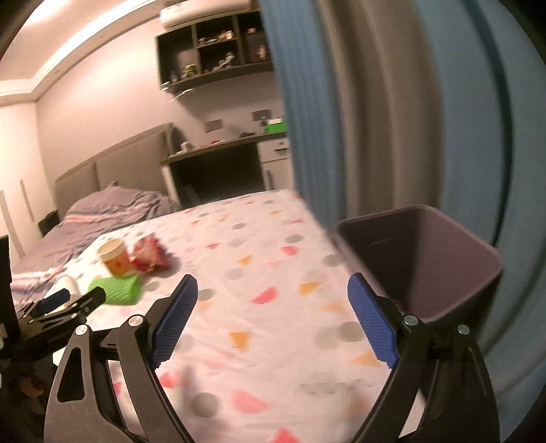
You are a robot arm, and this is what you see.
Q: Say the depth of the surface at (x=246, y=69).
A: Around 1.456 meters.
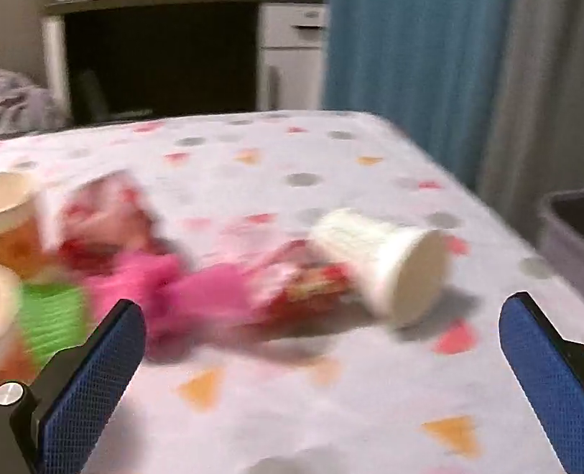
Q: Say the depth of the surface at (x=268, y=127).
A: Around 0.588 meters.
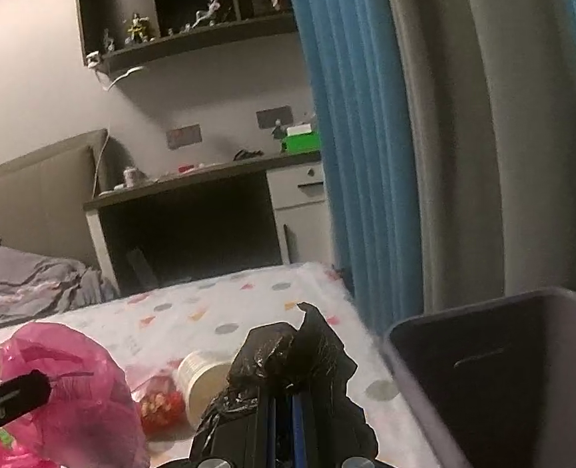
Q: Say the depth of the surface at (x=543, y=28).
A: Around 0.326 meters.
